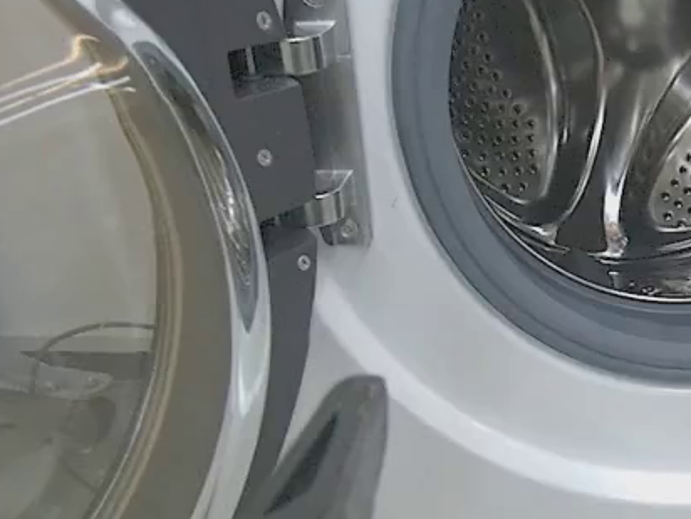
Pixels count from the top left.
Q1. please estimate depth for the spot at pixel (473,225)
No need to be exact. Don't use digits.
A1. four hundred fifty-two millimetres

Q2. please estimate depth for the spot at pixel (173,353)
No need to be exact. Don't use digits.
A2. three hundred sixty-one millimetres

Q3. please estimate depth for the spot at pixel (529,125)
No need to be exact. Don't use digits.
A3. seven hundred eighty-four millimetres

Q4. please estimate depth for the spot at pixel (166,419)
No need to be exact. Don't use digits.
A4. three hundred sixty-four millimetres

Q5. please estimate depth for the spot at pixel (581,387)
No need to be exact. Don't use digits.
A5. four hundred seventy-seven millimetres

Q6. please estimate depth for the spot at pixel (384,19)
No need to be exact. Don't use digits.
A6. four hundred twenty-four millimetres

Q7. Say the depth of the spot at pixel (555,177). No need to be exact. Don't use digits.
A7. eight hundred four millimetres

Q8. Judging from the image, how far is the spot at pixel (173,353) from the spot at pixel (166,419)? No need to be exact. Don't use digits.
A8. twenty-eight millimetres

